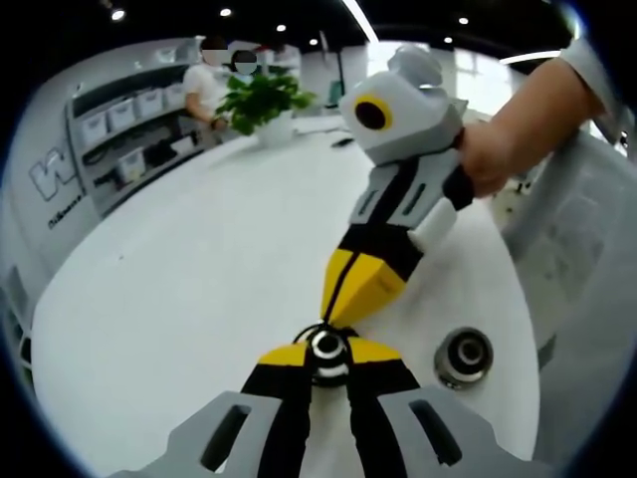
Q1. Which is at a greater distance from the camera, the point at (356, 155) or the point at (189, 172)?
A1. The point at (189, 172).

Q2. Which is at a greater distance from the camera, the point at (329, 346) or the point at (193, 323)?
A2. The point at (193, 323).

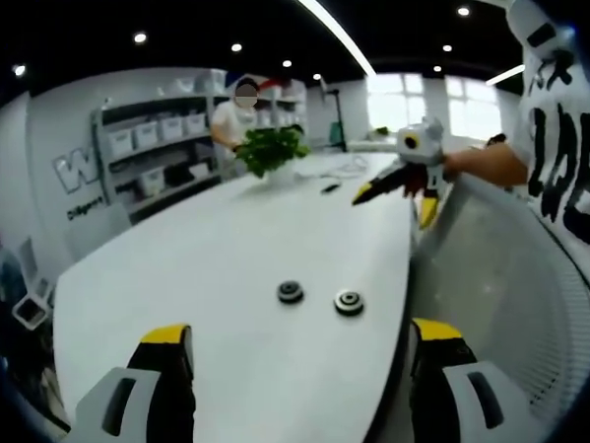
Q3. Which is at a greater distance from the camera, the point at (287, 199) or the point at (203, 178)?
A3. The point at (203, 178).

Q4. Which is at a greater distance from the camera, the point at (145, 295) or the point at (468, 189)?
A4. The point at (145, 295).

